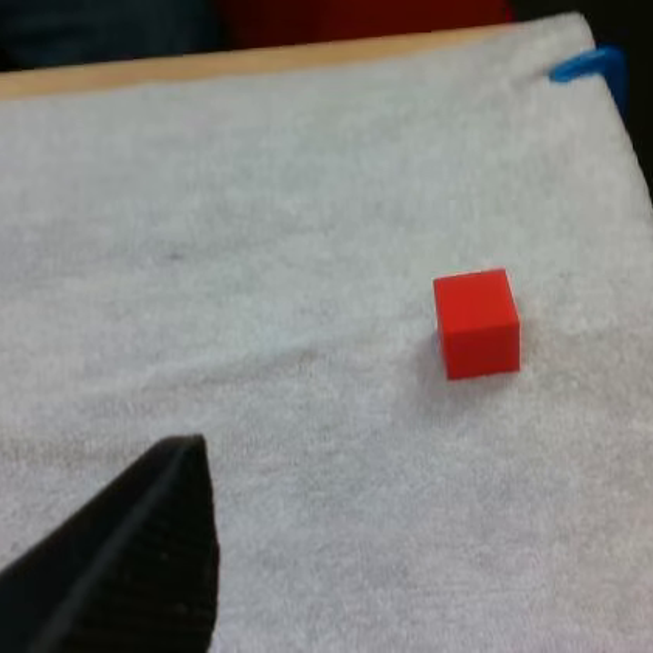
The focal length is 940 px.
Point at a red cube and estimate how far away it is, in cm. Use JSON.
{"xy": [476, 307], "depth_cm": 48.5}
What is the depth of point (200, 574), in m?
0.109
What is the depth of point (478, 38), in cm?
72.7
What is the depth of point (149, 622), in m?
0.094
